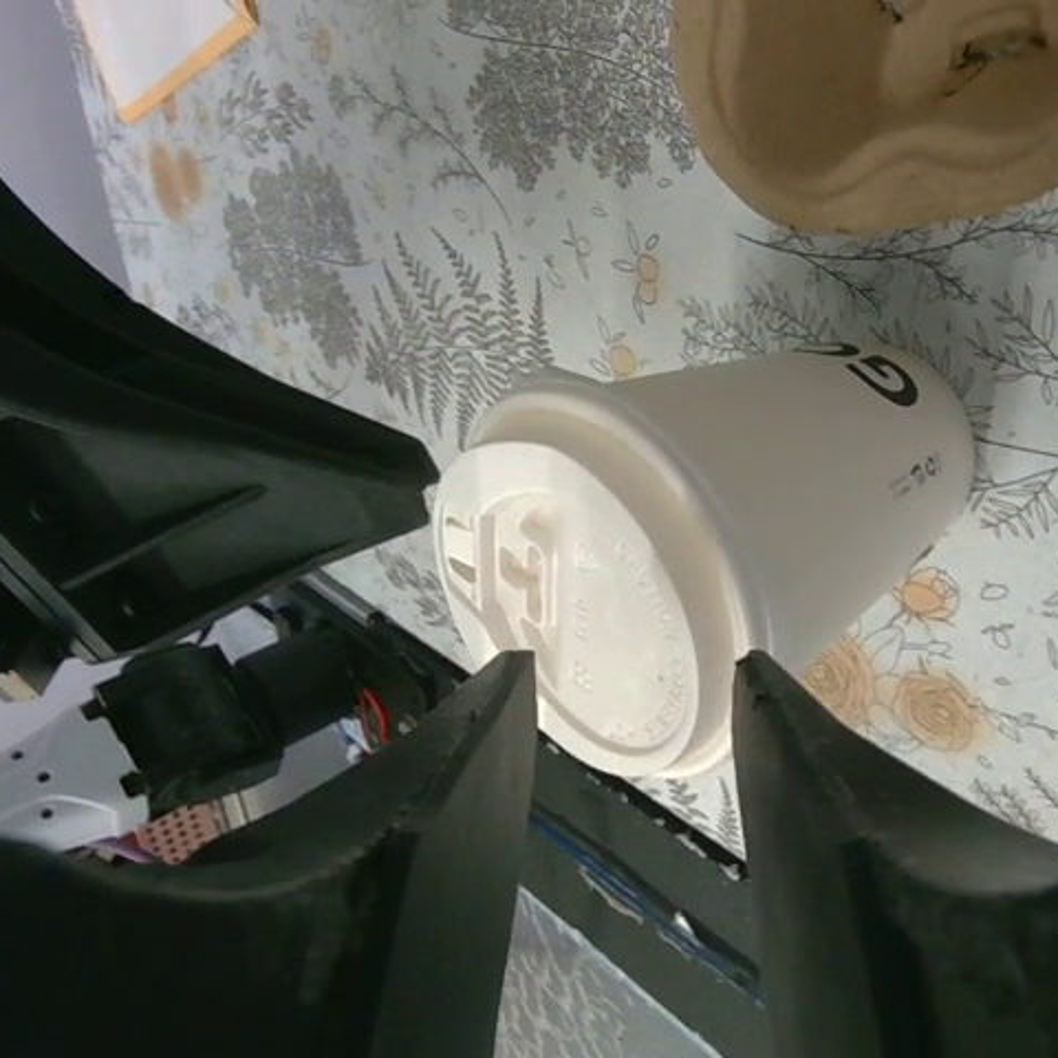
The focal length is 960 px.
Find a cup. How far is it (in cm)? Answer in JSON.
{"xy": [684, 512], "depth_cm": 17.4}
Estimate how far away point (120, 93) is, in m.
0.572
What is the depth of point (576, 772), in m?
0.462
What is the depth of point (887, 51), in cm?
21.9
